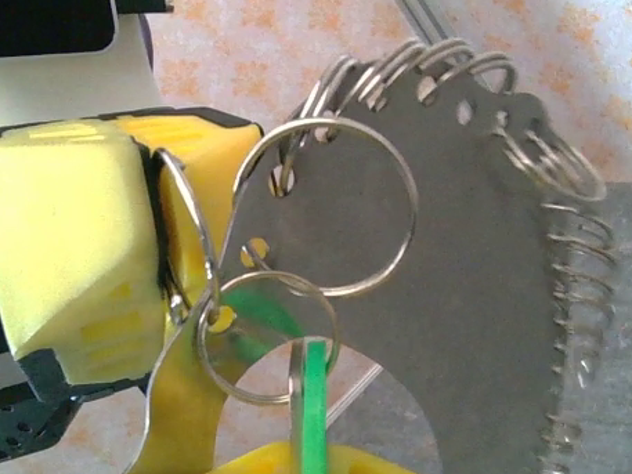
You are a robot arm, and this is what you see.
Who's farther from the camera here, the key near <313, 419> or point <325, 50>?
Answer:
point <325, 50>
